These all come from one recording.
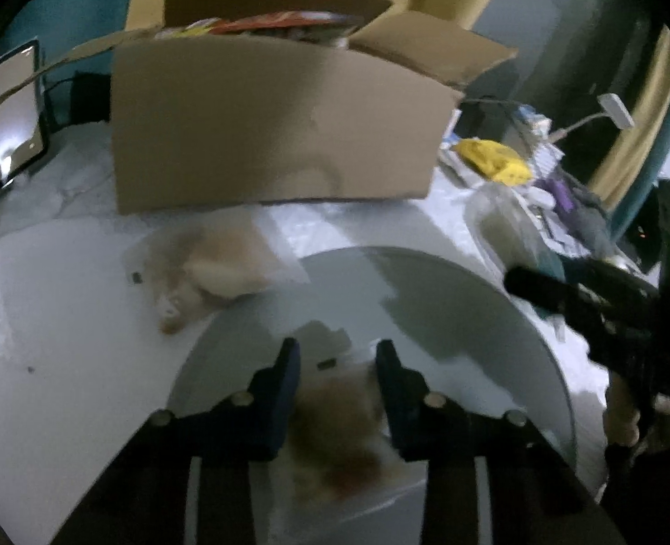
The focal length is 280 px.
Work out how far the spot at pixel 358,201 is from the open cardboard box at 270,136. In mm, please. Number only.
113
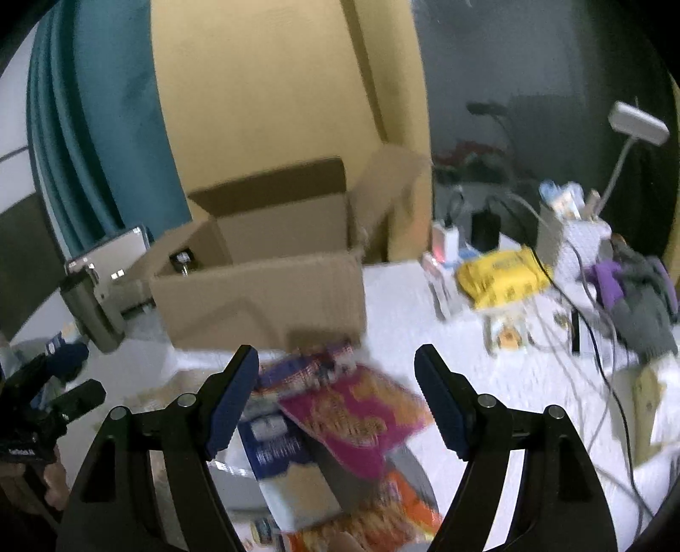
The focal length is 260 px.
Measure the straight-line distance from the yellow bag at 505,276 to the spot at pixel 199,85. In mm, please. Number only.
539
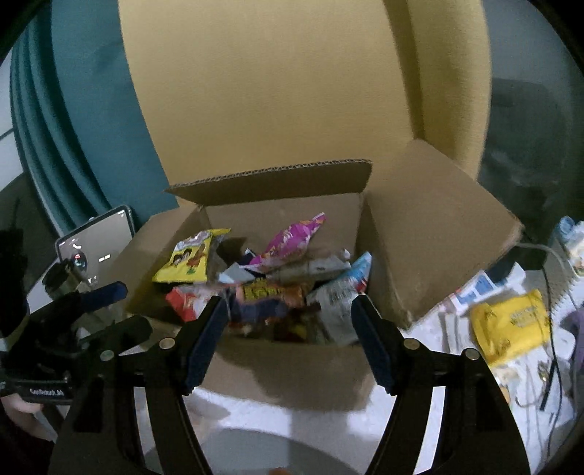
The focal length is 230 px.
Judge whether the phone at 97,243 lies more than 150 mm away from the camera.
yes
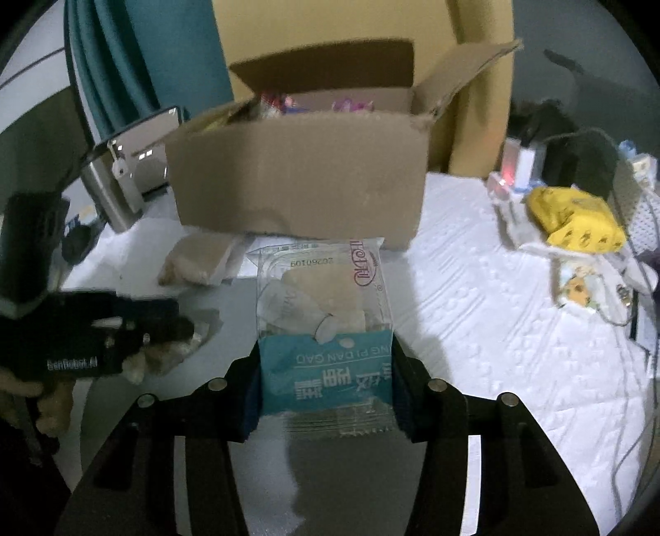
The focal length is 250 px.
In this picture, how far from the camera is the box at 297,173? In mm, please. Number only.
201
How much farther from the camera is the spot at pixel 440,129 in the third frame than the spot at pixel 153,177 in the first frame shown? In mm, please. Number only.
43
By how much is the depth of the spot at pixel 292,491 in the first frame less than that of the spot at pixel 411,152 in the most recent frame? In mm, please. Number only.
76
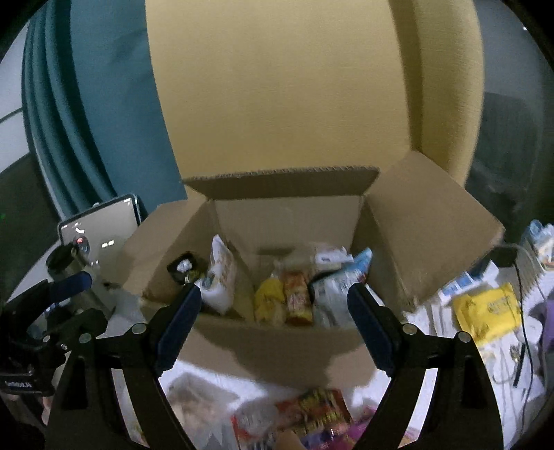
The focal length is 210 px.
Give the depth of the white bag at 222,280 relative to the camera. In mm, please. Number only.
240
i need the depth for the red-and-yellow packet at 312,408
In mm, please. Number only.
155
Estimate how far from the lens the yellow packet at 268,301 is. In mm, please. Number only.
263
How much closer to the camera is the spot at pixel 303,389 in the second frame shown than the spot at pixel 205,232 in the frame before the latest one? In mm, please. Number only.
53
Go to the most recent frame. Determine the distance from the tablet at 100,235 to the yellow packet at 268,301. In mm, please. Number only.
388
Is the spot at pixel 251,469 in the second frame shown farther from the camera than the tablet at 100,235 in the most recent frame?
no
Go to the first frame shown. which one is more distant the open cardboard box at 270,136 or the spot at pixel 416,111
spot at pixel 416,111
